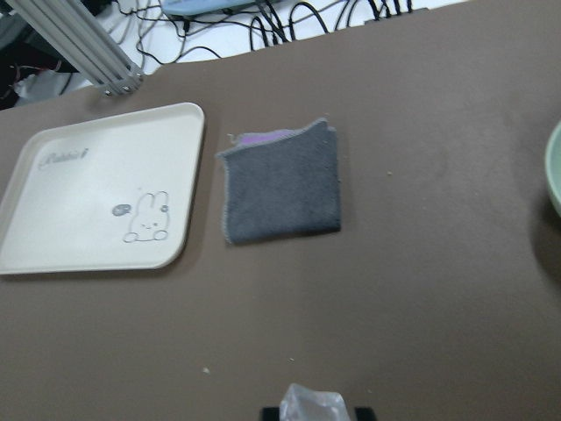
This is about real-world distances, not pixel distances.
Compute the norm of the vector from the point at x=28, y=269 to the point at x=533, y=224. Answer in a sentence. The 3D distance between the point at x=28, y=269 and the point at x=533, y=224 comes to 54.8 centimeters.
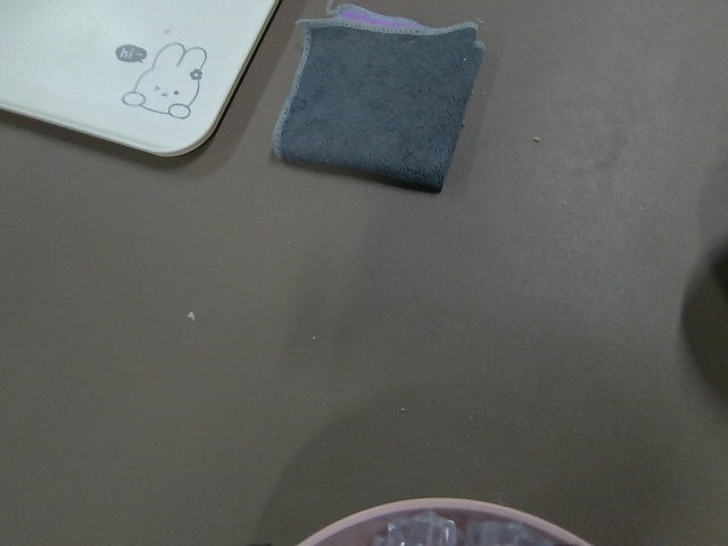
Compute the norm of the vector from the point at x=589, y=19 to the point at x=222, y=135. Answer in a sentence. The 3D distance between the point at x=589, y=19 and the point at x=222, y=135 comes to 27.8 centimeters.
